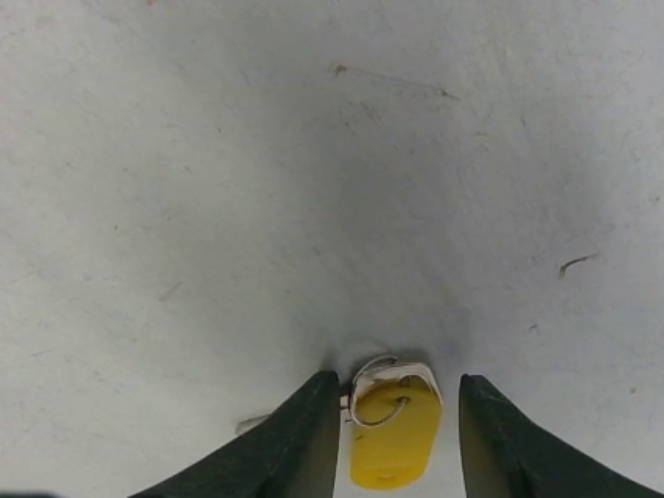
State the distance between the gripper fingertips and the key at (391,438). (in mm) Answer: 19
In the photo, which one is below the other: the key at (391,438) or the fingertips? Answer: the key at (391,438)
